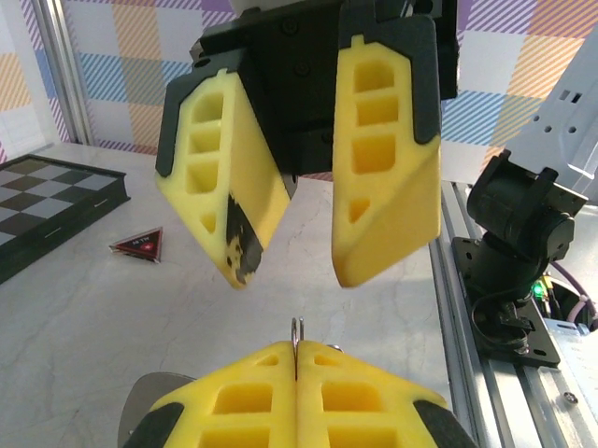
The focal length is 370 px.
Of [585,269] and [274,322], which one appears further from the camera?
[585,269]

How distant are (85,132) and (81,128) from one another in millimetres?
10

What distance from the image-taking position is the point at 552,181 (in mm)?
307

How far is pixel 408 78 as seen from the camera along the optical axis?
0.301 feet

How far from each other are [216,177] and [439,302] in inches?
14.18

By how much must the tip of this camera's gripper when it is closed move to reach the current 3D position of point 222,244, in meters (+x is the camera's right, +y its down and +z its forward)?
(-0.019, -0.030, 0.000)

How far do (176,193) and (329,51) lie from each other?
71 millimetres

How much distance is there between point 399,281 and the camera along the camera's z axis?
42.5cm

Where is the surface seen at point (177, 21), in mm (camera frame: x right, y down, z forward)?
(-208, -366, 654)

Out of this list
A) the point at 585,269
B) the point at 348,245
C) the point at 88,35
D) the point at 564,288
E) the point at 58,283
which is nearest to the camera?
the point at 348,245

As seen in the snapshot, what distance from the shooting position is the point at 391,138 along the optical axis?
3.49 inches

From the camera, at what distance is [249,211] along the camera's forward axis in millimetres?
109

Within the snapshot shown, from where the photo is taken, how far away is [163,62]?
697 mm

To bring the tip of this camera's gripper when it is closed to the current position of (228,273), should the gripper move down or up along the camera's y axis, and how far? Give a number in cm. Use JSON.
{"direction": "up", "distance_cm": 2.3}

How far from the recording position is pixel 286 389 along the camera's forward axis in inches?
2.69

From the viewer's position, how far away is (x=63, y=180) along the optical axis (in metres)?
0.504

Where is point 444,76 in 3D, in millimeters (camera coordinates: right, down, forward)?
(53, -52, 127)

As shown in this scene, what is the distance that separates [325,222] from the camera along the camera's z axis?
53.0 cm

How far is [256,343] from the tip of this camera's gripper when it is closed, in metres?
0.256

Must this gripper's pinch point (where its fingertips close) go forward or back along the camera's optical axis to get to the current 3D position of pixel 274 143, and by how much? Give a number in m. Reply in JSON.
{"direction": "forward", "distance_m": 0.046}

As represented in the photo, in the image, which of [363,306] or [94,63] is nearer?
[363,306]

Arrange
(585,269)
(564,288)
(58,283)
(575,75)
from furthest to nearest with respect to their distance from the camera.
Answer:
(585,269) → (564,288) → (58,283) → (575,75)

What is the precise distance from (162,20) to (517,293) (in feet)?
2.312

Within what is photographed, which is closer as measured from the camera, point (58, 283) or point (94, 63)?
point (58, 283)

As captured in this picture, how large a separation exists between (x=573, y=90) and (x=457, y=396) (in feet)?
0.898

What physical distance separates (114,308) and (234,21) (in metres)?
0.322

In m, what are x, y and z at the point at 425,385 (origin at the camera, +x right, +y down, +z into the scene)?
(0.112, 0.136, 0.309)
